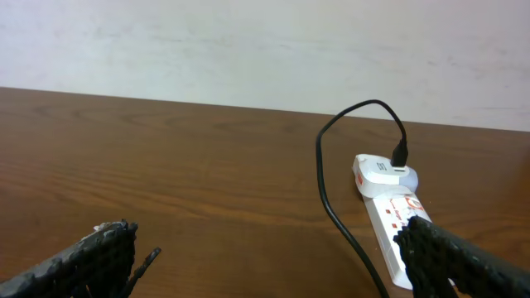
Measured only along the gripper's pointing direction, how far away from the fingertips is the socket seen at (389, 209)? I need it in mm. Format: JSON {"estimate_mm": 186}
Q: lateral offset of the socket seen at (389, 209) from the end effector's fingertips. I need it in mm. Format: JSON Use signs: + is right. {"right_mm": 149}
